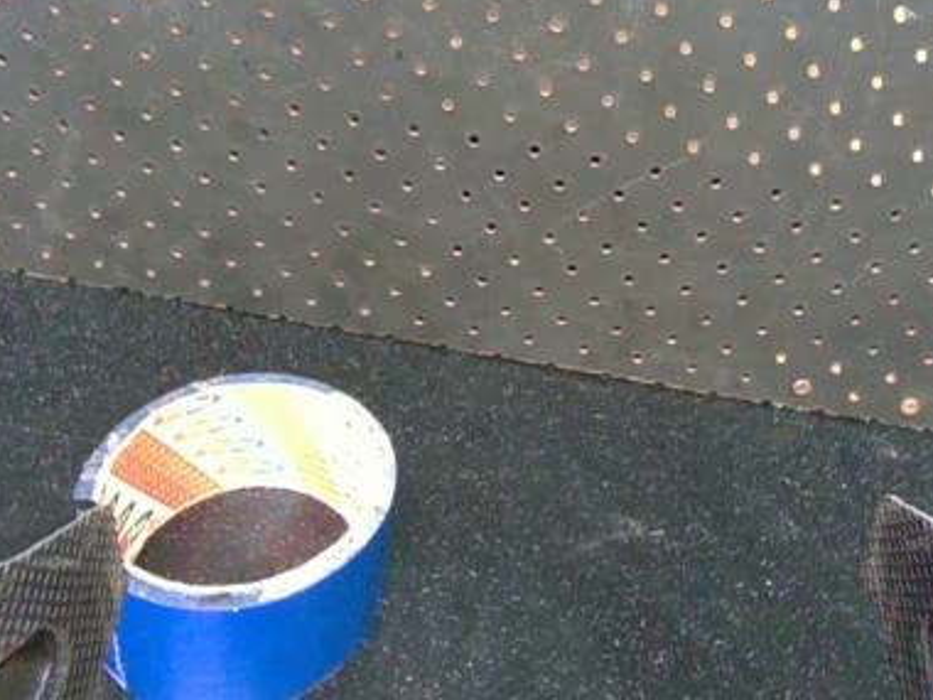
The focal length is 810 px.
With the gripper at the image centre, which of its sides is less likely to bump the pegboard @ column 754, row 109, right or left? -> left
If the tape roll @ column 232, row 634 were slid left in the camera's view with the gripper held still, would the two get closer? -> no
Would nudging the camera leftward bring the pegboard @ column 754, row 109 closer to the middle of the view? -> no
